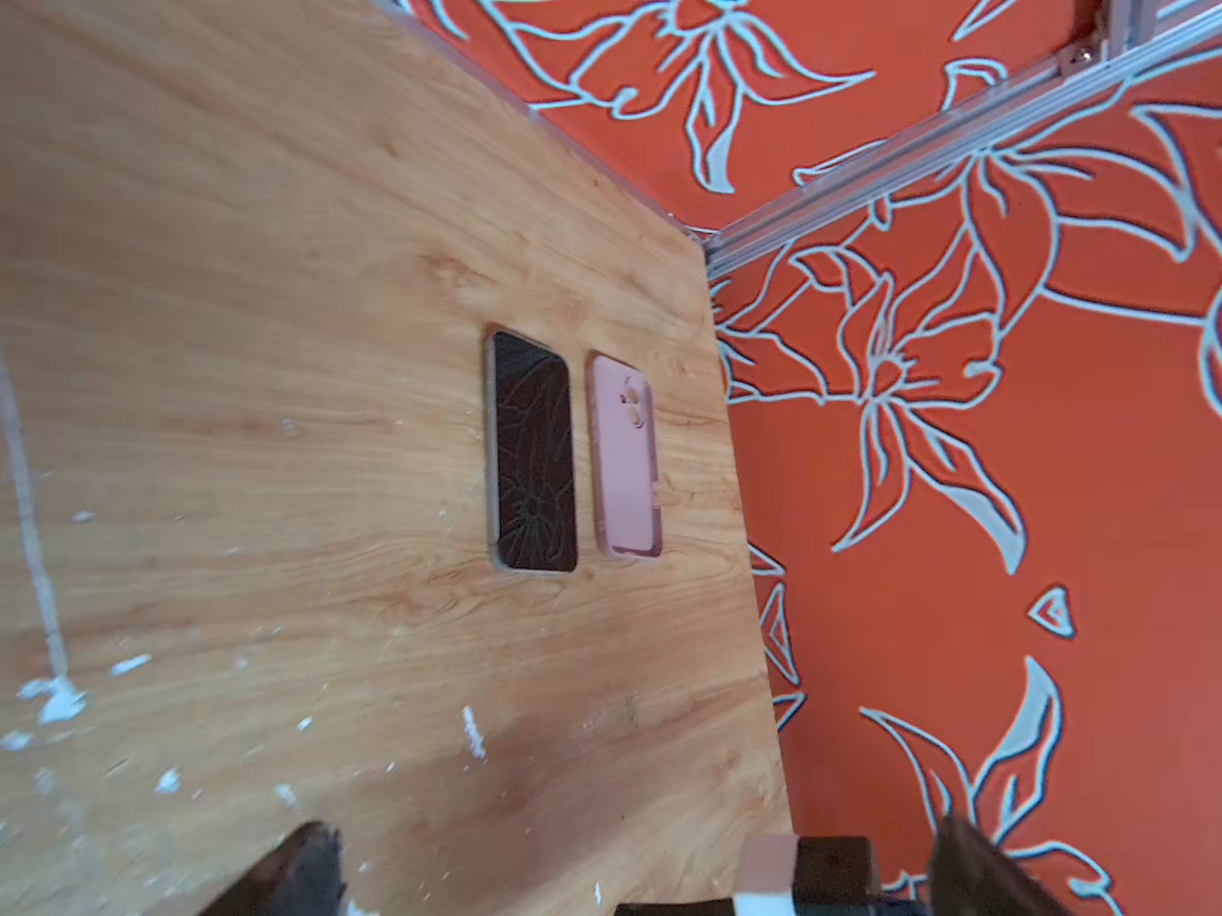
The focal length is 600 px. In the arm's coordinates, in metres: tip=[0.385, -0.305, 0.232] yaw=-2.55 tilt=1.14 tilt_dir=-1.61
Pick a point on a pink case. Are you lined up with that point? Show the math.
Pink case: pixel (619, 392)
Spot straight below the gripper: (156, 801)
Offset right in the image ≈ 0.257 m
Offset up in the image ≈ 0.274 m
Image right, in the arm's axes = (cos(yaw), sin(yaw)) = (cos(-2.55), sin(-2.55)) = (-0.830, -0.558)
Image up, in the arm's axes = (-sin(yaw), cos(yaw)) = (0.558, -0.830)
Move = offset right * image right + offset up * image up = 0.257 * (-0.830, -0.558) + 0.274 * (0.558, -0.830) = (-0.060, -0.371) m
Goal = tip + move = (0.385, -0.305) + (-0.060, -0.371) = (0.325, -0.676) m
Length of the move = sqrt((-0.060)^2 + (-0.371)^2) = 0.376 m
Lined up (within 0.02 m)? 0.376 >= 0.02, so no
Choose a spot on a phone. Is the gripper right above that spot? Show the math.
Phone: pixel (531, 445)
Spot straight below the gripper: (156, 801)
Offset right in the image ≈ 0.161 m
Offset up in the image ≈ 0.193 m
Image right, in the arm's axes = (cos(yaw), sin(yaw)) = (cos(-2.55), sin(-2.55)) = (-0.830, -0.558)
Image up, in the arm's axes = (-sin(yaw), cos(yaw)) = (0.558, -0.830)
Move = offset right * image right + offset up * image up = 0.161 * (-0.830, -0.558) + 0.193 * (0.558, -0.830) = (-0.026, -0.250) m
Goal = tip + move = (0.385, -0.305) + (-0.026, -0.250) = (0.359, -0.555) m
Length of the move = sqrt((-0.026)^2 + (-0.250)^2) = 0.251 m
Lined up (within 0.02 m)? 0.251 >= 0.02, so no
